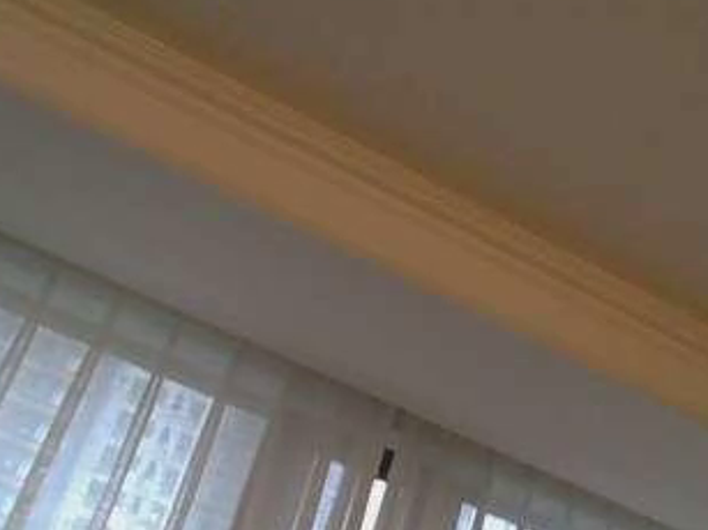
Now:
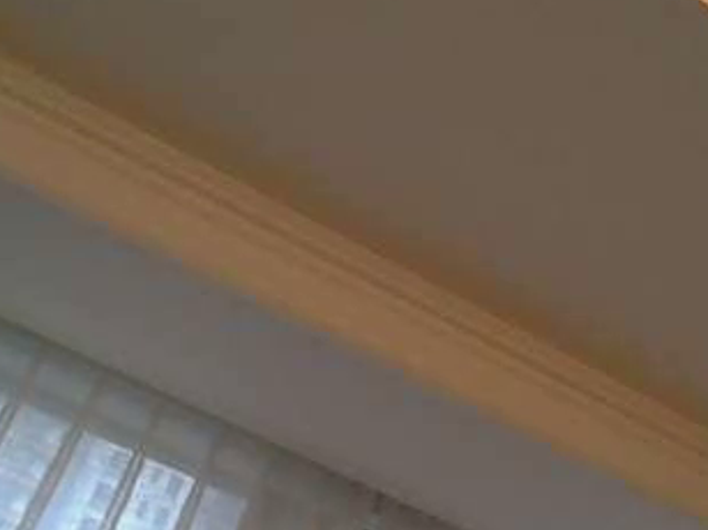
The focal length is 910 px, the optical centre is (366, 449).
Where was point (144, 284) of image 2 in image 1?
[156, 200]
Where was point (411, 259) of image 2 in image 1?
[428, 167]
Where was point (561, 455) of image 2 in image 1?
[583, 367]
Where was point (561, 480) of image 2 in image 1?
[583, 393]
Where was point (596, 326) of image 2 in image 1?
[619, 233]
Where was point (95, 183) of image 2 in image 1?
[102, 94]
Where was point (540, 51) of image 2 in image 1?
out of view
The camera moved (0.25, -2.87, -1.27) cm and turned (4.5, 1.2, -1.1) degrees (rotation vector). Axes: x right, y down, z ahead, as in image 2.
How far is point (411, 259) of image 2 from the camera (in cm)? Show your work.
In image 1: (428, 167)
Lens distortion: small
With the camera's turn undone = (428, 167) rotated by (-4.5, -1.2, 1.1) degrees = (412, 245)
Shift in y = 245 - 259 = -14 px
Pixels from centre = 245 - 449 = -204 px
Depth = (focal length * move down - pixels from centre * move ahead) / shift = (910 * (-2.87) - (-204) * (-1.27)) / (-14) = (-2611.7 - 259.08) / (-14) = -2870.78 / (-14) = 205.1 cm
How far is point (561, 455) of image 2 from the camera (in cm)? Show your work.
In image 1: (583, 367)
Lens distortion: small
With the camera's turn undone = (583, 367) rotated by (-4.5, -1.2, 1.1) degrees = (563, 443)
Shift in y = 443 - 455 = -12 px
Pixels from centre = 443 - 449 = -6 px
Depth = (focal length * move down - pixels from centre * move ahead) / shift = (910 * (-2.87) - (-6) * (-1.27)) / (-12) = (-2611.7 - 7.62) / (-12) = -2619.32 / (-12) = 218.3 cm
